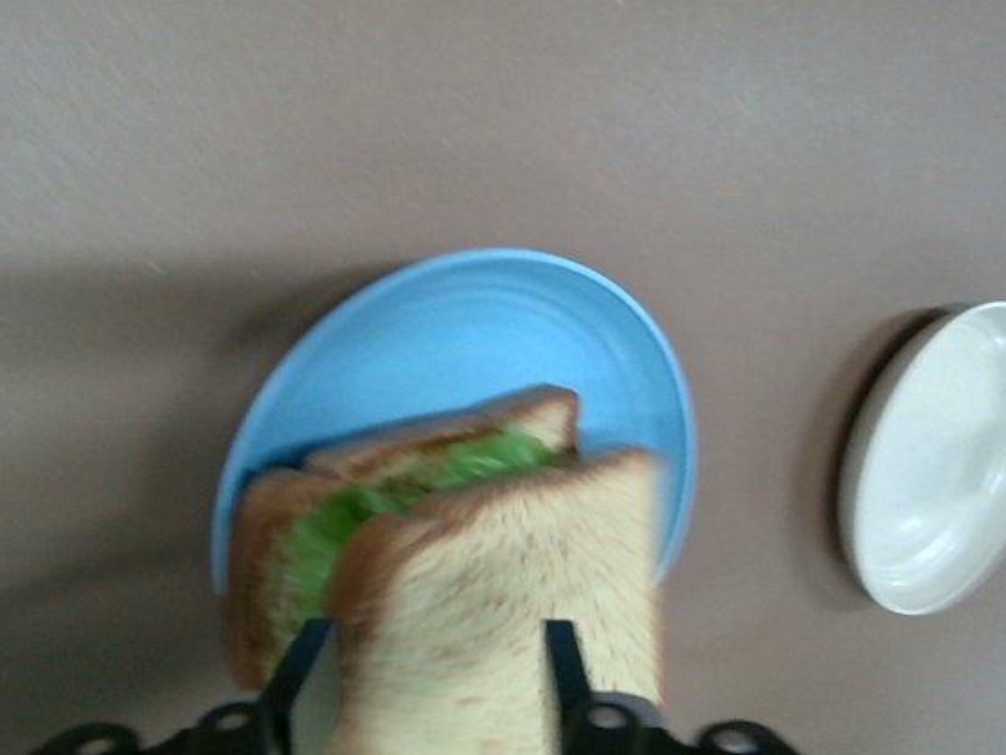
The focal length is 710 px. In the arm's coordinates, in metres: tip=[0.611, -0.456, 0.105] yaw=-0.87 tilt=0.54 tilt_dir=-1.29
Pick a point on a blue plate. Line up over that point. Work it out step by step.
Blue plate: pixel (460, 330)
Spot straight below the gripper: (422, 634)
Gap right in the image ≈ 0.061 m
Gap up in the image ≈ 0.051 m
Image right, in the arm's axes = (cos(yaw), sin(yaw)) = (cos(-0.87), sin(-0.87)) = (0.645, -0.764)
Image up, in the arm's axes = (-sin(yaw), cos(yaw)) = (0.764, 0.645)
Move = gap right · image right + gap up · image up = 0.061 · (0.645, -0.764) + 0.051 · (0.764, 0.645) = (0.078, -0.014) m
Goal = tip + move = (0.611, -0.456) + (0.078, -0.014) = (0.689, -0.470) m
Length of the move = √(0.078² + (-0.014)²) = 0.079 m
Lined up before moving (within 0.02 m)? 0.079 ≥ 0.02, so no
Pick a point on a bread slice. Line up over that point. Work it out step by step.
Bread slice: pixel (447, 589)
Spot straight below the gripper: (422, 634)
Gap right in the image ≈ 0.008 m
Gap up in the image ≈ 0.009 m
Image right, in the arm's axes = (cos(yaw), sin(yaw)) = (cos(-0.87), sin(-0.87)) = (0.645, -0.764)
Image up, in the arm's axes = (-sin(yaw), cos(yaw)) = (0.764, 0.645)
Move = gap right · image right + gap up · image up = 0.008 · (0.645, -0.764) + 0.009 · (0.764, 0.645) = (0.012, 0.000) m
Goal = tip + move = (0.611, -0.456) + (0.012, 0.000) = (0.623, -0.456) m
Length of the move = √(0.012² + 0.000²) = 0.012 m
Lined up before moving (within 0.02 m)? 0.012 < 0.02, so yes
